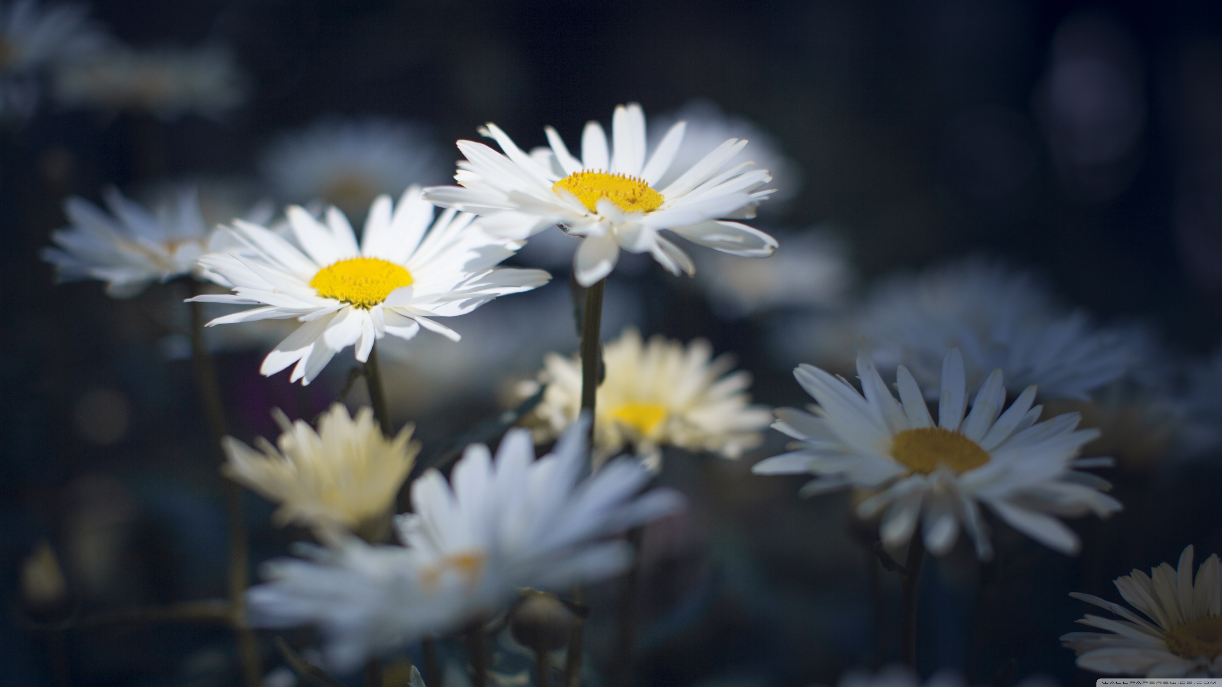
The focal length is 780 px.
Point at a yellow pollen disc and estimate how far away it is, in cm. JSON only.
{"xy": [611, 191], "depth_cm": 14.9}
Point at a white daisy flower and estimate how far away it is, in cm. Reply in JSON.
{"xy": [471, 548], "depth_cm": 11.7}
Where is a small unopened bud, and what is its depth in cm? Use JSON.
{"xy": [43, 581], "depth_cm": 17.4}
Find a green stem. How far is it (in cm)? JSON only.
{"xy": [592, 346], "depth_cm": 14.2}
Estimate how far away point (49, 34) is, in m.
0.250
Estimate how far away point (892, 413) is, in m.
0.142
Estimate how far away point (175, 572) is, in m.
0.246
